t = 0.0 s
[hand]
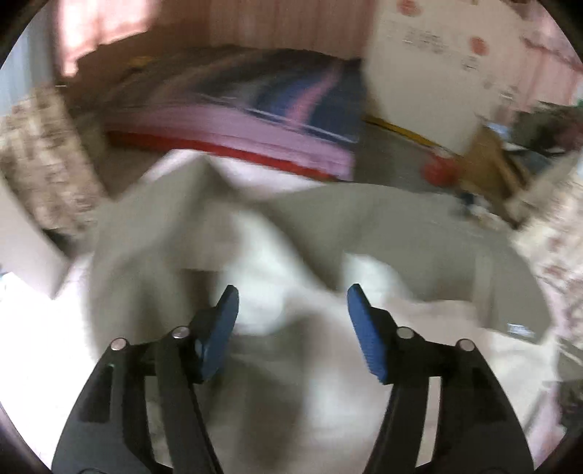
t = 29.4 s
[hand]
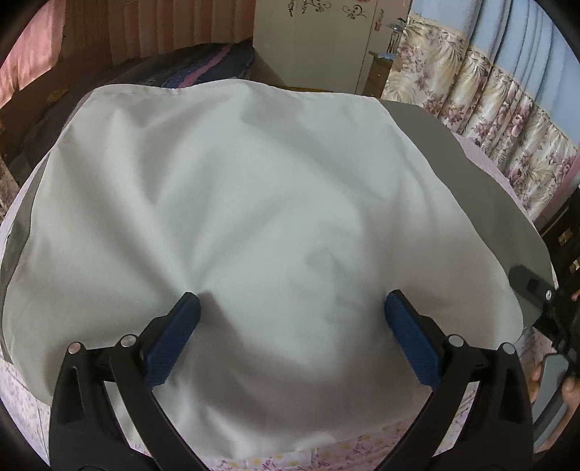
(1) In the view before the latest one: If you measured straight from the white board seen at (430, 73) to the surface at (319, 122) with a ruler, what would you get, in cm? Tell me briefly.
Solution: roughly 165.1 cm
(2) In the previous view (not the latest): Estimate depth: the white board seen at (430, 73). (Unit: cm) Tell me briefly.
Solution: About 142.4 cm from the camera.
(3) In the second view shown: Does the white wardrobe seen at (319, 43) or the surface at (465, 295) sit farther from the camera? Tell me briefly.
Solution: Probably the white wardrobe seen at (319, 43).
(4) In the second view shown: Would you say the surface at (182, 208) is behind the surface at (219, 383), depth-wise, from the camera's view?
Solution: yes
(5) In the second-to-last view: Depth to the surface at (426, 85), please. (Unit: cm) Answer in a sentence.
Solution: That's 154.5 cm.
